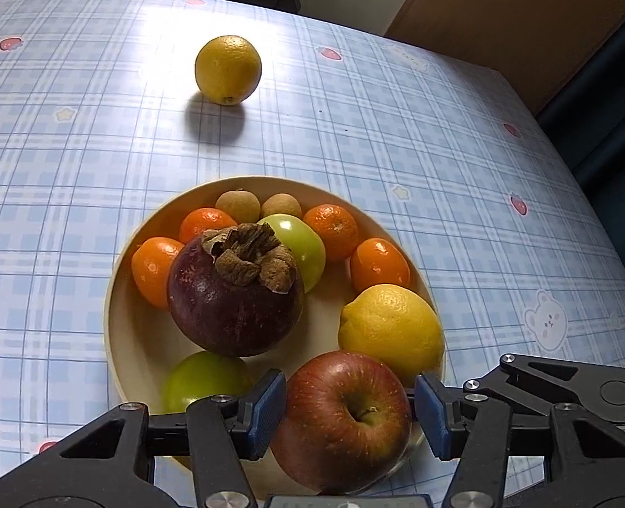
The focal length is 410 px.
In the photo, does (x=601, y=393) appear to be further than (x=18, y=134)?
No

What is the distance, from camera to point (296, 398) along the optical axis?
132 millimetres

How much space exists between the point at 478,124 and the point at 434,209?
0.194 meters

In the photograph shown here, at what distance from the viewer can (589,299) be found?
1.151 ft

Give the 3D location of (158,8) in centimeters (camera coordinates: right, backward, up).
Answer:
(-17.2, -36.8, 26.3)

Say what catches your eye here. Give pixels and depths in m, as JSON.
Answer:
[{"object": "lemon", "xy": [391, 330], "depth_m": 0.187}, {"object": "glossy plaid covering", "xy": [469, 193], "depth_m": 0.363}, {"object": "red apple", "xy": [341, 422], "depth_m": 0.127}]

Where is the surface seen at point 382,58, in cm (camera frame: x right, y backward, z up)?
(7.9, -45.8, 23.8)

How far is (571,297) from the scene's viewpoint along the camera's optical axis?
341 millimetres

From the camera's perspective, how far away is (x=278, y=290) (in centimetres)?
15.0

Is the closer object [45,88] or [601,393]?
[601,393]

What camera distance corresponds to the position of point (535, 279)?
33.2 centimetres

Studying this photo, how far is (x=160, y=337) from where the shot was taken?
0.640 ft

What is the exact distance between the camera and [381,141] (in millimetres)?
357

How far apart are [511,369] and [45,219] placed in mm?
255

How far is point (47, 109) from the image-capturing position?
0.824ft

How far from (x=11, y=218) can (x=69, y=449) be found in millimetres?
195

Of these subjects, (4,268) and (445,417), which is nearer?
(445,417)

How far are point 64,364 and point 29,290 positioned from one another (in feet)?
0.154
